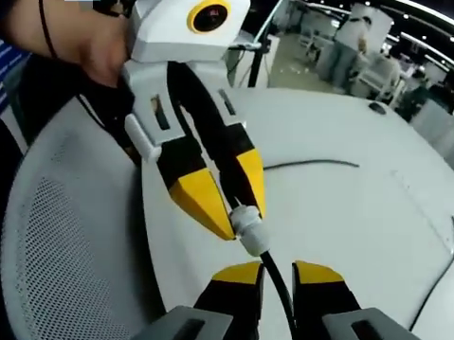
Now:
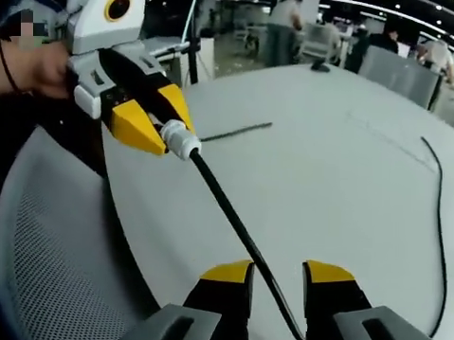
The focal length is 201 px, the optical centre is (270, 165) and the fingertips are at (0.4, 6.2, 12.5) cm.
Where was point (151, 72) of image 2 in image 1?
[231, 122]
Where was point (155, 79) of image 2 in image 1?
[235, 136]
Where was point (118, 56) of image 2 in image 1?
[193, 80]
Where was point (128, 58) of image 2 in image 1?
[205, 87]
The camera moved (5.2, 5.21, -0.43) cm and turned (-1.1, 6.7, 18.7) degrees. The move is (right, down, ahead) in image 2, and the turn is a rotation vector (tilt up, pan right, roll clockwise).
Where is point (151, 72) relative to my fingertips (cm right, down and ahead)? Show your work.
Match in image 1: (231, 122)
Lens distortion: too large to triangulate
Estimated depth ≈ 14.7 cm
Right of the camera ≈ -11.0 cm
Down from the camera ≈ -8.6 cm
Offset = (right, down, depth) − fingertips = (-11.0, -8.6, 14.7) − (0.4, 6.2, 12.5) = (-11.4, -14.8, 2.2) cm
Would closing now pinch that exact spot? no
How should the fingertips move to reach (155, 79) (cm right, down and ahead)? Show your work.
Match in image 1: (235, 136)
Lens distortion: too large to triangulate
Estimated depth ≈ 14.5 cm
Right of the camera ≈ -10.1 cm
Down from the camera ≈ -7.6 cm
Offset = (right, down, depth) − fingertips = (-10.1, -7.6, 14.5) − (0.4, 6.2, 12.5) = (-10.5, -13.8, 2.0) cm
Would closing now pinch that exact spot? no
